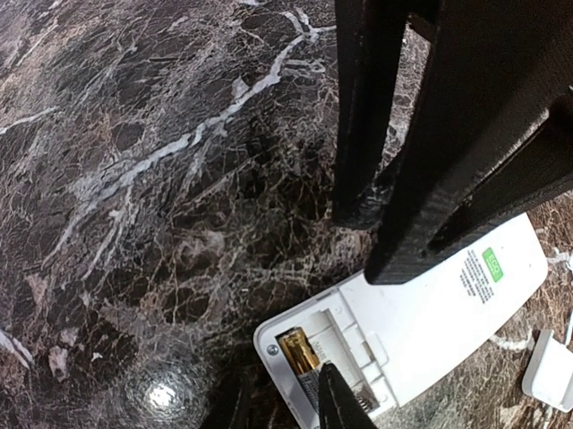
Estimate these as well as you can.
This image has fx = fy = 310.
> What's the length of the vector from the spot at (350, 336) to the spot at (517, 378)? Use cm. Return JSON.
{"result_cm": 11.0}
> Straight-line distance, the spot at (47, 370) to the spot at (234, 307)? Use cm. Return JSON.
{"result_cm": 9.7}
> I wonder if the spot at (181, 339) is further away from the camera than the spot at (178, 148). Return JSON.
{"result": false}
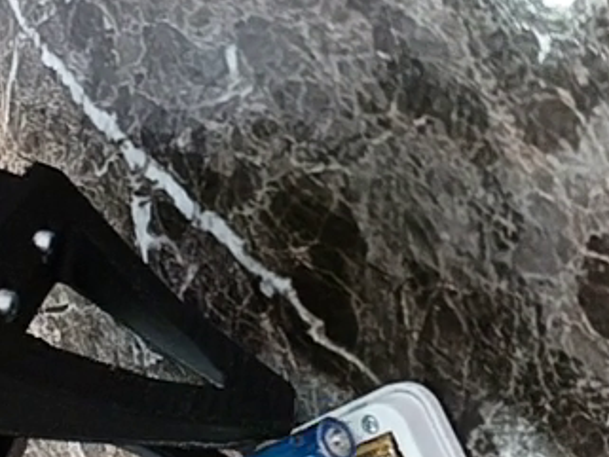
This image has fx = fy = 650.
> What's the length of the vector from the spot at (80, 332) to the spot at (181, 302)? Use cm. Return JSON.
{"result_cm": 8.7}
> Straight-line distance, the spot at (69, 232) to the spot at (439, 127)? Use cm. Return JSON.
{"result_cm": 8.1}
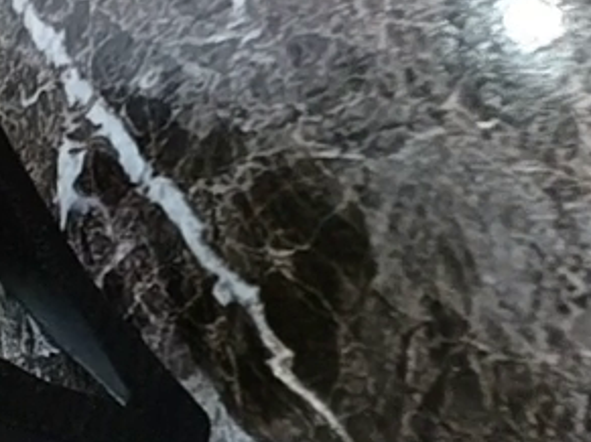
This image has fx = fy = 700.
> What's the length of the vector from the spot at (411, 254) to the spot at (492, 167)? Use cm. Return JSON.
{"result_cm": 1.9}
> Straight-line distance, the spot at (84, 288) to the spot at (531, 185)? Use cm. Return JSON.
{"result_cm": 7.3}
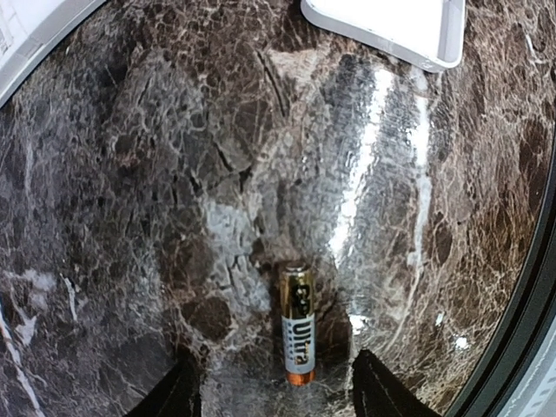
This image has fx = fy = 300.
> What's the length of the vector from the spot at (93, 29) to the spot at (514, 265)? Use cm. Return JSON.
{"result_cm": 19.1}
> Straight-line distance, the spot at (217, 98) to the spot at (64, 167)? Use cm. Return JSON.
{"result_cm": 5.5}
